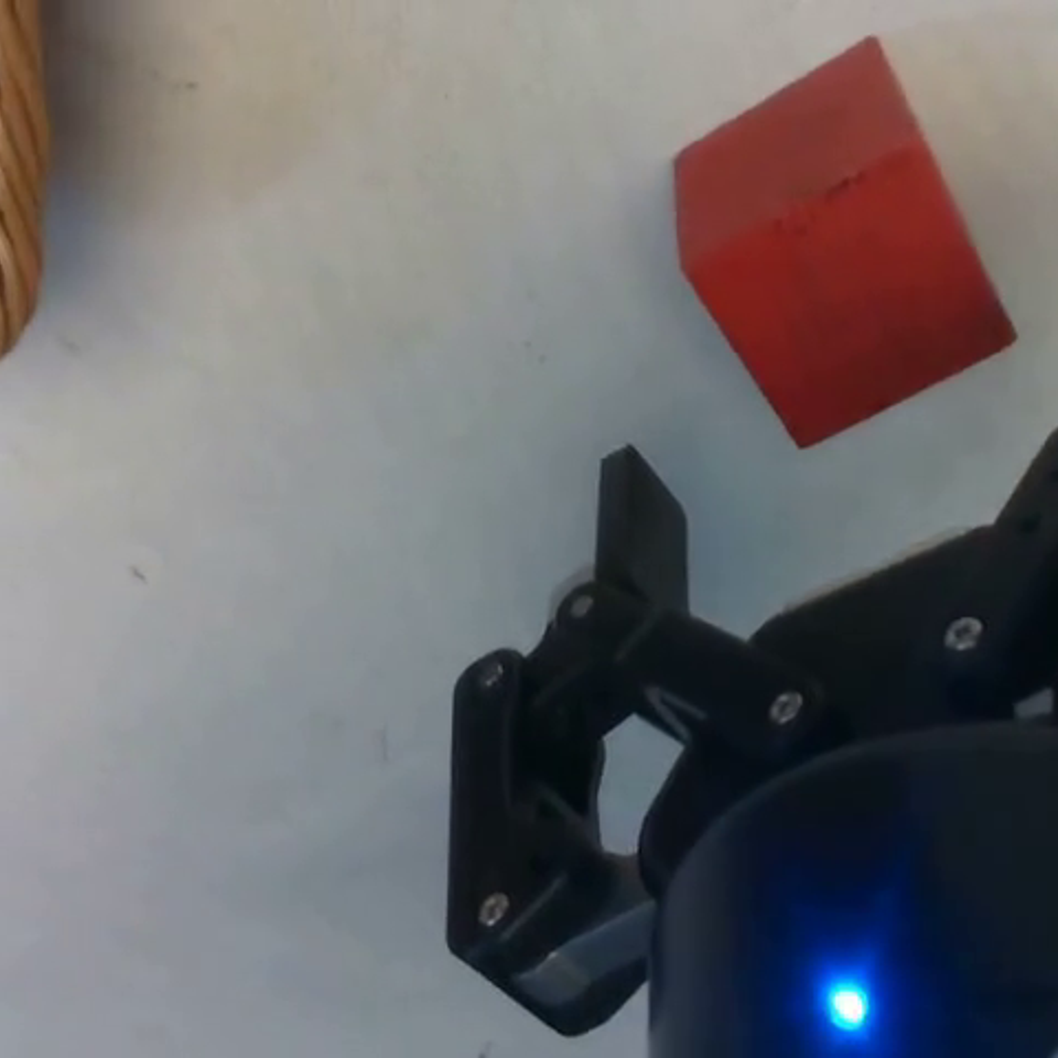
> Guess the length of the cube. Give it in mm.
The longest side of the cube is approximately 67 millimeters.
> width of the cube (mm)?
The cube measures 47 millimeters across.
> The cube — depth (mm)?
Judging by eye, the cube is 243 millimeters from the camera.
